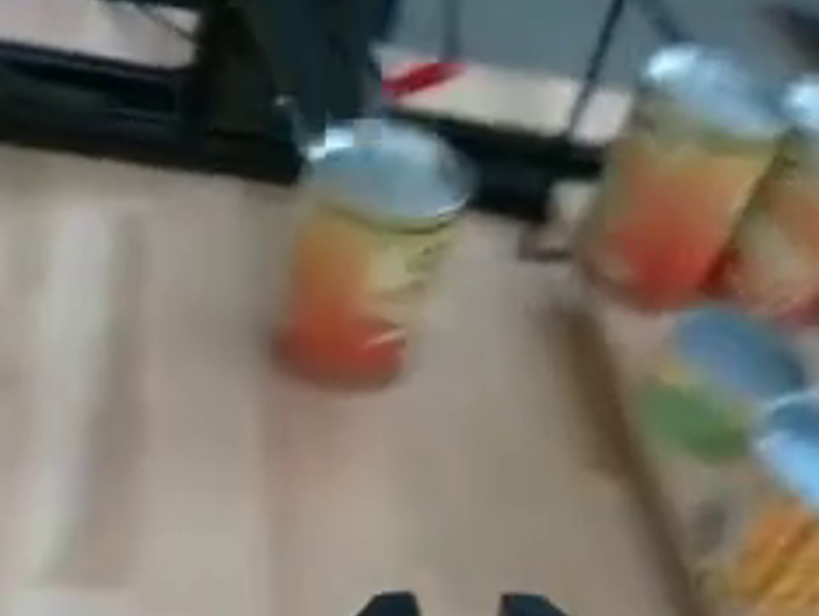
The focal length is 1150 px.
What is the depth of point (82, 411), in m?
0.465
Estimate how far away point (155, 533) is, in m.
0.430
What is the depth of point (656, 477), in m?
0.476
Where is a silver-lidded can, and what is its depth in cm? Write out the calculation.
Position in the image: (687, 155)
Edge pixels: (627, 302), (731, 58)
Span in pixels = √((731 - 627)² + (302 - 58)²) = 265 px
True span ≈ 11.6 cm
Depth = focal length × true span / span in pixels = 1150 × 11.6 / 265 = 50.3 cm
